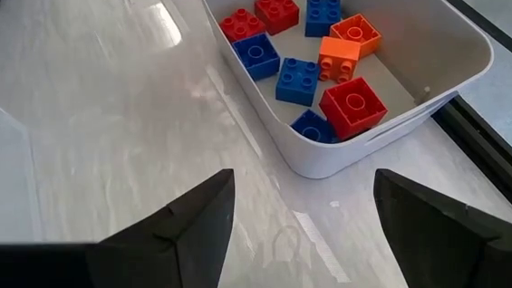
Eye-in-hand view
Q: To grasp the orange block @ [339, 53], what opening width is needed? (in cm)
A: I'd put it at 3.1 cm.
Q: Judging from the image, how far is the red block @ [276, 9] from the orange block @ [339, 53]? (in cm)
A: My estimate is 8.1 cm.
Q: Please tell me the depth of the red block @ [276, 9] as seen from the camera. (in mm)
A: Its depth is about 274 mm.
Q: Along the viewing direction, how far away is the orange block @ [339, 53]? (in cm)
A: Depth: 23.7 cm.
